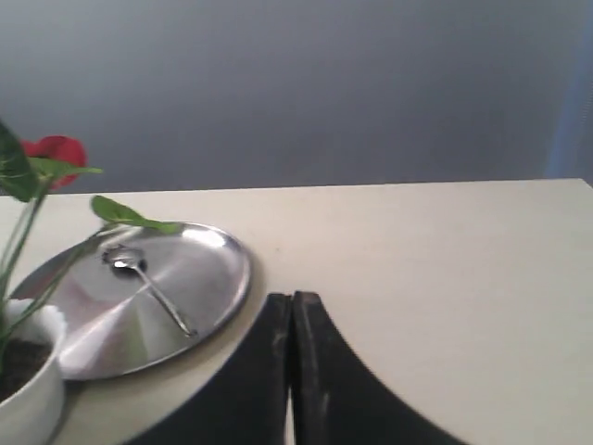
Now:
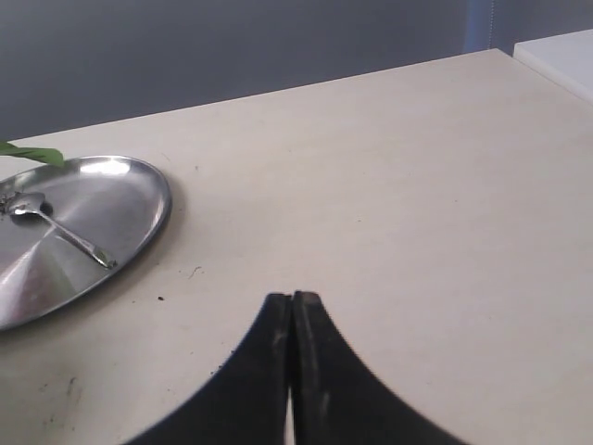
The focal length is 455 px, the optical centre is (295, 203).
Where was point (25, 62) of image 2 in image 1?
[141, 122]
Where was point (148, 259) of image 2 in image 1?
[225, 334]
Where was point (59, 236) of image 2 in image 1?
[151, 295]
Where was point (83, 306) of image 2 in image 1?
[163, 369]
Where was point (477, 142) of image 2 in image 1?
[556, 276]
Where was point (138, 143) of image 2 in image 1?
[228, 215]
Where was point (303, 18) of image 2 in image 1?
[392, 117]
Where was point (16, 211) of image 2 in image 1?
[116, 263]
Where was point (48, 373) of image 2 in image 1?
[126, 429]
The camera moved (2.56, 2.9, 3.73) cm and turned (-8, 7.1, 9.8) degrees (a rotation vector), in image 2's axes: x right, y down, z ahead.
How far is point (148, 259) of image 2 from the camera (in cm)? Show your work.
Match in image 1: (225, 334)
Lens distortion: small
With the camera's turn undone = (225, 334) rotated by (8, -7.1, -9.8) degrees = (187, 285)
Disparity in x = 187 - 148 = 39 px
Pixels from centre = 187 - 295 = -108 px
Depth = (focal length * move right - pixels from centre * move ahead) / disparity = (455 * 2.56 - (-108) * 3.73) / 39 = (1164.8 - (-402.84)) / 39 = 1567.64 / 39 = 40.2 cm
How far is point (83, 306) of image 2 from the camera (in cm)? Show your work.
Match in image 1: (163, 369)
Lens distortion: small
With the camera's turn undone = (163, 369) rotated by (8, -7.1, -9.8) degrees = (132, 330)
Disparity in x = 132 - 83 = 49 px
Pixels from centre = 132 - 295 = -163 px
Depth = (focal length * move right - pixels from centre * move ahead) / disparity = (455 * 2.56 - (-163) * 3.73) / 49 = (1164.8 - (-607.99)) / 49 = 1772.79 / 49 = 36.2 cm
